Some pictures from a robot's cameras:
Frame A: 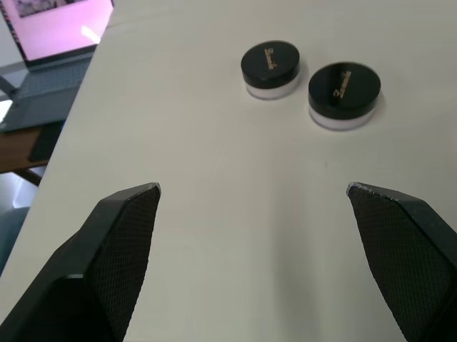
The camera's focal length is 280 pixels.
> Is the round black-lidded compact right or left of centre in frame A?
right
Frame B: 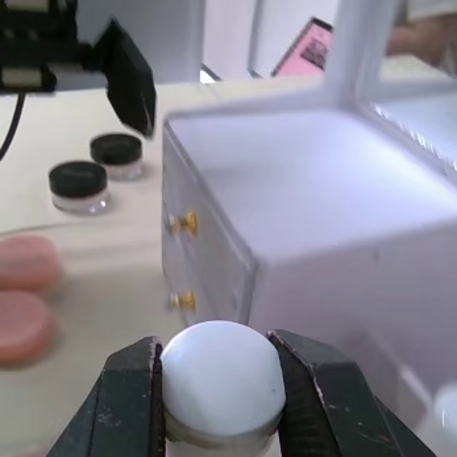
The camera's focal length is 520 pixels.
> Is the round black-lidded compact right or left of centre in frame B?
left
